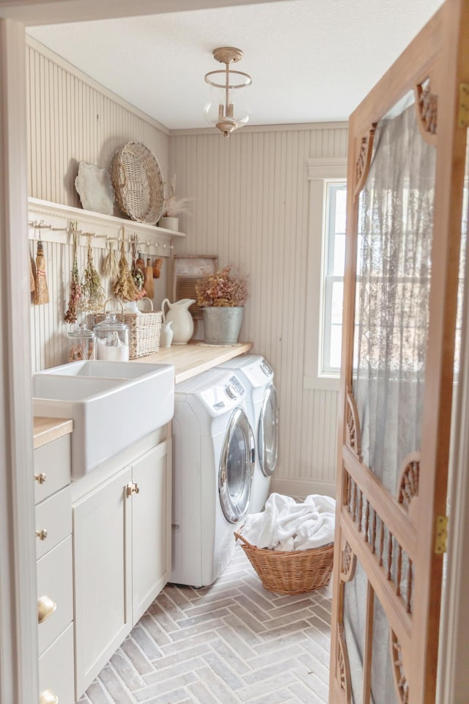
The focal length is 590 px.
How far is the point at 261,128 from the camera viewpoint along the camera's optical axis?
398cm

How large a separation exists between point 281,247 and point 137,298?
3.77ft

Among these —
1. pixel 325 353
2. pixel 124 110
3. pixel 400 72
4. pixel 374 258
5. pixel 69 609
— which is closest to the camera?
pixel 400 72

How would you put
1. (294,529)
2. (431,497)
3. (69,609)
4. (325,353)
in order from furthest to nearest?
(325,353) → (294,529) → (69,609) → (431,497)

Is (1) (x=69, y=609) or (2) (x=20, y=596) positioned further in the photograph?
(1) (x=69, y=609)

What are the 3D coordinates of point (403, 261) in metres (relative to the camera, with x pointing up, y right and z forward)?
(0.20, 0.38, 1.33)

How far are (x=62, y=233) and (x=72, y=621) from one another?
1732 mm

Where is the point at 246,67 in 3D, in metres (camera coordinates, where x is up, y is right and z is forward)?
(1.38, 0.06, 2.88)

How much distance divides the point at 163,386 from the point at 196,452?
44 cm

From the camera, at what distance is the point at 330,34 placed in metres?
2.52

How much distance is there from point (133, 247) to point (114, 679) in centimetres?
231

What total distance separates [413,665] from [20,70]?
144cm

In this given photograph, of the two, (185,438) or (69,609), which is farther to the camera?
(185,438)

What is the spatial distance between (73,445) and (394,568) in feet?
3.47

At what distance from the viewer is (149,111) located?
3.68 m

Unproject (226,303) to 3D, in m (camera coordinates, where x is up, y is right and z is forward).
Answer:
(0.33, -0.06, 3.98)

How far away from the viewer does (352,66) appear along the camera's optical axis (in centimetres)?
289

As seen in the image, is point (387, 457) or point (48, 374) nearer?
point (387, 457)

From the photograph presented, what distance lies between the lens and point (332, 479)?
4164mm

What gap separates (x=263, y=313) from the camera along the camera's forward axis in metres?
4.16

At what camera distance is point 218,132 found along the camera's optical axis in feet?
13.3

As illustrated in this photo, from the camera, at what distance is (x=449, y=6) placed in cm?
101

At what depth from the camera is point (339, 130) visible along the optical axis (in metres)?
3.90
